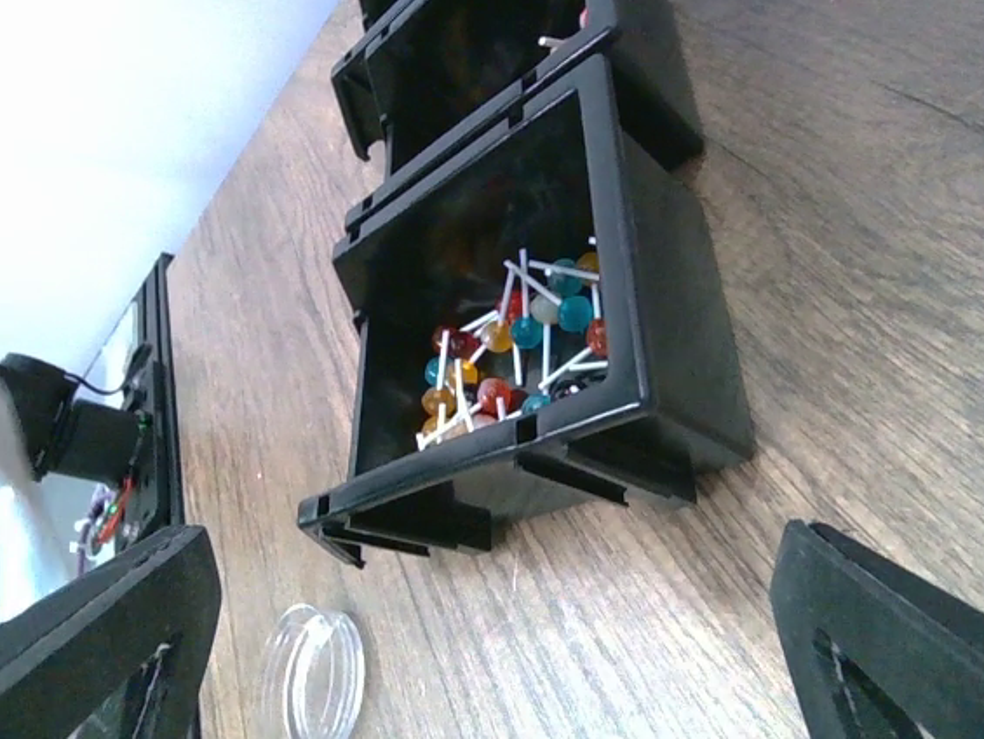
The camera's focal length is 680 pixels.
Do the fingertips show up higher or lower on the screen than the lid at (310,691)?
higher
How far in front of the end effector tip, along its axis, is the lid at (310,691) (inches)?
roughly 5.5 in
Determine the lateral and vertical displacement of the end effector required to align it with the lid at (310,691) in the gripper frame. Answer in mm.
85 mm to the left, 221 mm down
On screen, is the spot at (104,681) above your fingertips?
no
